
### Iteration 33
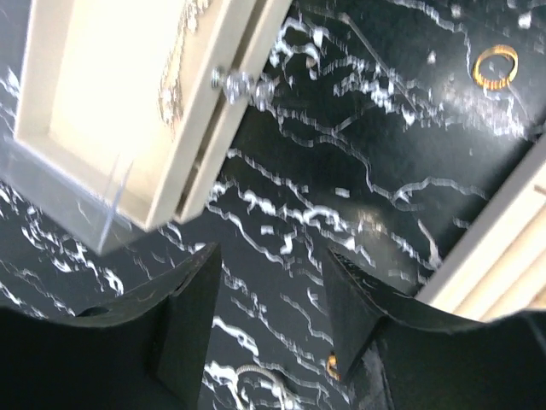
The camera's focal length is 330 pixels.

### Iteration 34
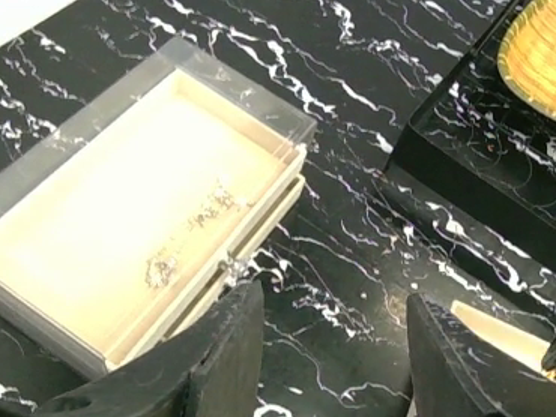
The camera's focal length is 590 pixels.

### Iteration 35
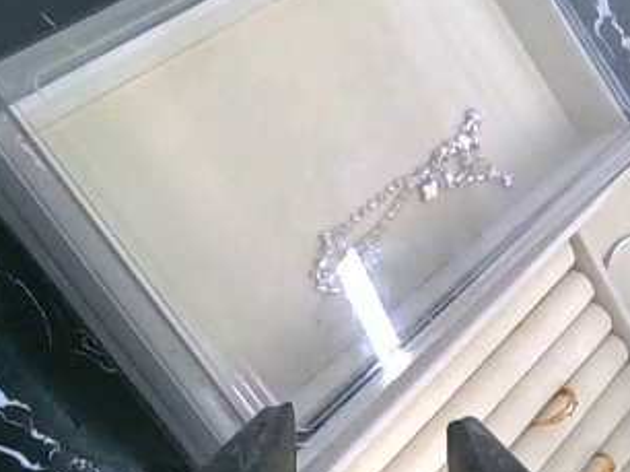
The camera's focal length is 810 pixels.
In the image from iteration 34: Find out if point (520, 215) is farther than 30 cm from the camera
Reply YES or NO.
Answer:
YES.
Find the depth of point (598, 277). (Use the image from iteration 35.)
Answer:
The depth of point (598, 277) is 35.3 cm.
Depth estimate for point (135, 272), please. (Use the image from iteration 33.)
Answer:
The scene depth at point (135, 272) is 33.6 cm.
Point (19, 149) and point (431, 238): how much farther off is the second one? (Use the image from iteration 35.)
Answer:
From the viewpoint, point (431, 238) is farther than point (19, 149) by approximately 9.9 cm.
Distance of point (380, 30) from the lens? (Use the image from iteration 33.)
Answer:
Along the camera's viewing axis, point (380, 30) is 21.0 cm out.
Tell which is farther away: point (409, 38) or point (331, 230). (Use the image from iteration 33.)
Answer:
Of point (409, 38) and point (331, 230), the more remote from the camera is point (331, 230).
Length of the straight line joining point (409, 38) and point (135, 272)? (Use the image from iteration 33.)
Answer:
Taking depth into account, point (409, 38) and point (135, 272) are 31.1 cm apart.
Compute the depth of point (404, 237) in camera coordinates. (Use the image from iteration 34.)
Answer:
Point (404, 237) has a depth from the camera of 53.7 cm.
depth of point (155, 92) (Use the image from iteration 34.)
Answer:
The range from the camera to point (155, 92) is 49.3 cm.
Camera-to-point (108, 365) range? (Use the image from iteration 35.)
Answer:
Point (108, 365) appears at a camera distance of 30.9 cm.
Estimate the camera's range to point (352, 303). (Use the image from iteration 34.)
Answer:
From the lens, point (352, 303) is about 49.5 cm away.
